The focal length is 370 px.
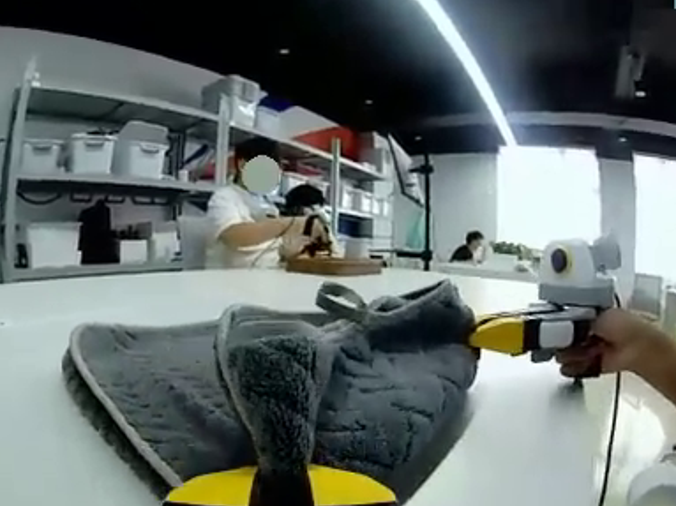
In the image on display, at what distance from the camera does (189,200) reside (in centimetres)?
304.3

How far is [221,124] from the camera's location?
8.691 feet

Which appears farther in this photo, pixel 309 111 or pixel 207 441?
pixel 309 111

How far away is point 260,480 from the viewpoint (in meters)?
0.092

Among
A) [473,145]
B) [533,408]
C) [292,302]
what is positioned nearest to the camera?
[533,408]

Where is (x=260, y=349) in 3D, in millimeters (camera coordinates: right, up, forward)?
(-27, -34, 125)

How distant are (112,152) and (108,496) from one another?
7.706ft

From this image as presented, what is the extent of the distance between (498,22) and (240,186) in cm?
300.7

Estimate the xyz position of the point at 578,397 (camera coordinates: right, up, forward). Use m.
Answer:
(0.220, -0.115, 0.264)

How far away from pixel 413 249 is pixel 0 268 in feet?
9.247

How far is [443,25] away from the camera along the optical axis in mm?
2470

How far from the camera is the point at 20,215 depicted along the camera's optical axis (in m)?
1.893

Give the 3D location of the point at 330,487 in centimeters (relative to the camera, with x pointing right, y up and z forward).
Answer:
(0.0, -6.1, 8.4)

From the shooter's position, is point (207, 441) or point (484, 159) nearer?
point (207, 441)

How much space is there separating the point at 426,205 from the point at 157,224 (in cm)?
196.7

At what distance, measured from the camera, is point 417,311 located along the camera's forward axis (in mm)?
253

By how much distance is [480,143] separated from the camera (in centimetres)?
545.1

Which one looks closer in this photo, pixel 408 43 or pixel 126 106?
pixel 126 106

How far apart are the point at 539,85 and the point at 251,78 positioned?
345.3 centimetres

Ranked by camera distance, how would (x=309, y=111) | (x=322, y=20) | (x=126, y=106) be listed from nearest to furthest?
(x=126, y=106) < (x=322, y=20) < (x=309, y=111)

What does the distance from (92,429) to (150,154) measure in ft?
7.926

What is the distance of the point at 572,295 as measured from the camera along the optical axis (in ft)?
0.980

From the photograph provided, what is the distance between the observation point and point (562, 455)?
0.571 ft
